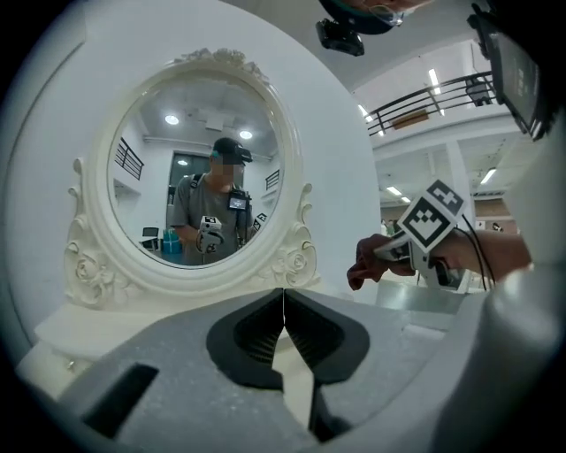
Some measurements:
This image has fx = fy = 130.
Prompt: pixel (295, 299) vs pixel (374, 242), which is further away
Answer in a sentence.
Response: Of the two, pixel (295, 299) and pixel (374, 242), the farther is pixel (374, 242).

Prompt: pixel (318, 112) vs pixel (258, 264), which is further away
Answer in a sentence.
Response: Of the two, pixel (318, 112) and pixel (258, 264), the farther is pixel (318, 112).

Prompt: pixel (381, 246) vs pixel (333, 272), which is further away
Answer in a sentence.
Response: Of the two, pixel (381, 246) and pixel (333, 272), the farther is pixel (333, 272).

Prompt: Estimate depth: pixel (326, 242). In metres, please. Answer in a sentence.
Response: In this image, the depth of pixel (326, 242) is roughly 0.47 meters.

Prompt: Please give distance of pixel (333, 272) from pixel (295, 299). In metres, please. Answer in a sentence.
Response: The distance separating pixel (333, 272) and pixel (295, 299) is roughly 0.48 meters.

